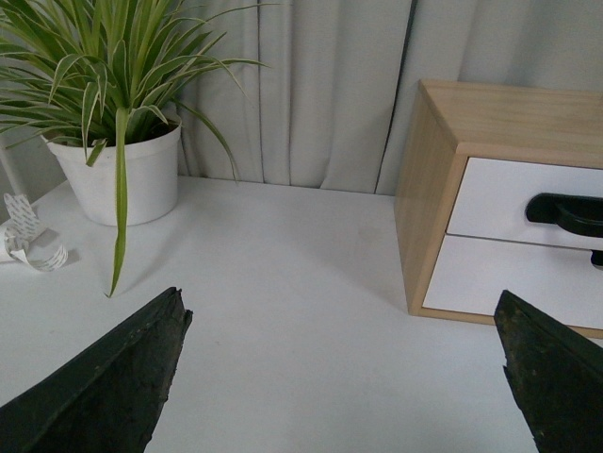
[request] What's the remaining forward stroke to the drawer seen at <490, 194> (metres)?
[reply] 0.231
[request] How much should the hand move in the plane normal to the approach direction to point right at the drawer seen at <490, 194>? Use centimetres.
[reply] right 16.1, down 7.4
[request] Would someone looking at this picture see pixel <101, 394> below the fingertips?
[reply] yes
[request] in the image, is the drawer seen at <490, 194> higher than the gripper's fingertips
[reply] yes
